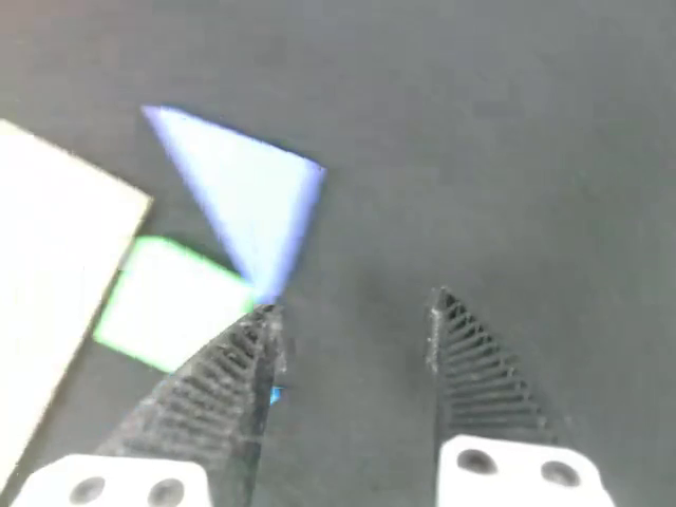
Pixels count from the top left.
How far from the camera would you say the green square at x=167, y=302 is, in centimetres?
about 14.7 centimetres
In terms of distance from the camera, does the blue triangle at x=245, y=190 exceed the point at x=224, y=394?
yes
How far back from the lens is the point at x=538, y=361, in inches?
about 6.9 inches
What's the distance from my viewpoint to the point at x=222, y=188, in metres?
about 0.150 metres
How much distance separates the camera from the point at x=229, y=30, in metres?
about 0.145 metres
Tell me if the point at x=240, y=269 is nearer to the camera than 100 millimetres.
no
